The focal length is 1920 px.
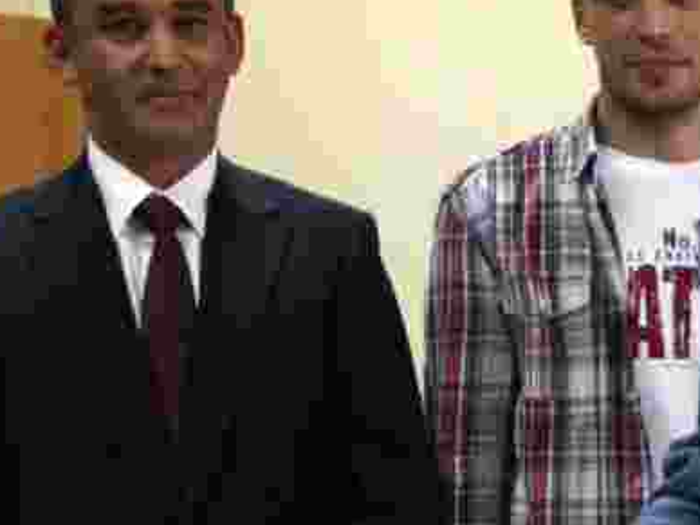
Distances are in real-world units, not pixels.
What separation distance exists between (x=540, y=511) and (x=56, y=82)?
1.74 m

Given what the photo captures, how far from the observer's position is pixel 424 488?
2.14m

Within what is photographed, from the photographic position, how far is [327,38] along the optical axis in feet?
13.2

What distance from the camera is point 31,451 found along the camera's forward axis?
6.83 ft

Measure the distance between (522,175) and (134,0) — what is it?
0.60 m

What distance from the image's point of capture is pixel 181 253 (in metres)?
2.16

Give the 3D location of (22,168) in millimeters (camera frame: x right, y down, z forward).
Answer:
(-619, -176, 3766)

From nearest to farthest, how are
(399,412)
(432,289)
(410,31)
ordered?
(399,412) < (432,289) < (410,31)

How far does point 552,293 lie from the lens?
2457 millimetres

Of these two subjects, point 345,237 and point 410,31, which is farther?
point 410,31

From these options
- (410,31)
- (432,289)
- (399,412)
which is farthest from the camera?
(410,31)

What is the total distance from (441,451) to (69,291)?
23.5 inches

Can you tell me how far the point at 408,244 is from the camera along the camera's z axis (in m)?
3.95

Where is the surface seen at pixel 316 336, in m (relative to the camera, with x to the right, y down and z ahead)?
(-0.04, 0.08, 2.15)

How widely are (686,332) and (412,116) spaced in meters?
1.63

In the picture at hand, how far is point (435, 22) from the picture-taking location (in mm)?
3979

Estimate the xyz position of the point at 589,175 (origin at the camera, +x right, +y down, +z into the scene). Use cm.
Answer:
(31, -11, 251)

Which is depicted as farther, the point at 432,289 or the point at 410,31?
the point at 410,31

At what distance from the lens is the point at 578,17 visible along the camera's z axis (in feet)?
8.48

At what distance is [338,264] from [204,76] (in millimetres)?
258

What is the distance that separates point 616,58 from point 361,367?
606 mm

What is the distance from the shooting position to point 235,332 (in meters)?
2.11
